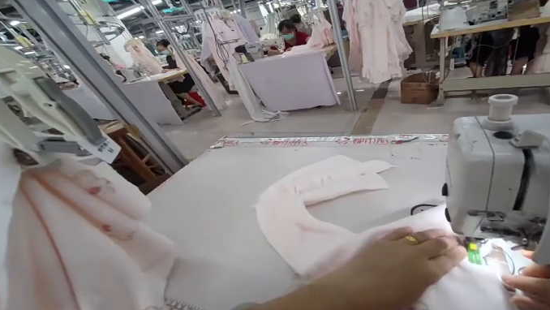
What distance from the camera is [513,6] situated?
1.397 meters

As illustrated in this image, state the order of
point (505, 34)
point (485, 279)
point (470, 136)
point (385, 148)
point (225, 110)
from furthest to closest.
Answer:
point (225, 110) > point (505, 34) > point (385, 148) > point (485, 279) > point (470, 136)

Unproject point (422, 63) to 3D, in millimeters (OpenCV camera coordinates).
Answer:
(2024, -1650, 3128)

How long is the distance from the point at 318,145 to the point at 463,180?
0.432 metres

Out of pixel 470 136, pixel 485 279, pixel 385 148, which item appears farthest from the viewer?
pixel 385 148

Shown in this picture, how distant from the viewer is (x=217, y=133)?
3.433m

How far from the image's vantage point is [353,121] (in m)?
2.214

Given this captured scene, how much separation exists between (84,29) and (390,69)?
3.744 meters

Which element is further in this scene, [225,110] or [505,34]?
[225,110]

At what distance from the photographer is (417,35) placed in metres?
2.601

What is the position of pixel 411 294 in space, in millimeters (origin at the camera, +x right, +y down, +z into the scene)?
(127, 168, 239)

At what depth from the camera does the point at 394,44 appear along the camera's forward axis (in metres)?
1.894

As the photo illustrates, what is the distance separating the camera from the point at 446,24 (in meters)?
1.509

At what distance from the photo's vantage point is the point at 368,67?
2.038 m

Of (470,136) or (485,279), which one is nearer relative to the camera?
(470,136)

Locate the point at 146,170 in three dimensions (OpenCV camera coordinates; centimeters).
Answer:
(-79.8, 12.3, 171.3)

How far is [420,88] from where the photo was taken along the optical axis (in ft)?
6.626

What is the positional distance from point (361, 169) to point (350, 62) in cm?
279.8

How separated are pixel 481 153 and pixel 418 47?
366.2cm

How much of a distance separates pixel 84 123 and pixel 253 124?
109.55 inches

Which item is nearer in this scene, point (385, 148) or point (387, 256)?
point (387, 256)

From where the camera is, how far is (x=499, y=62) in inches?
80.76

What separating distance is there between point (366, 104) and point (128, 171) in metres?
2.268
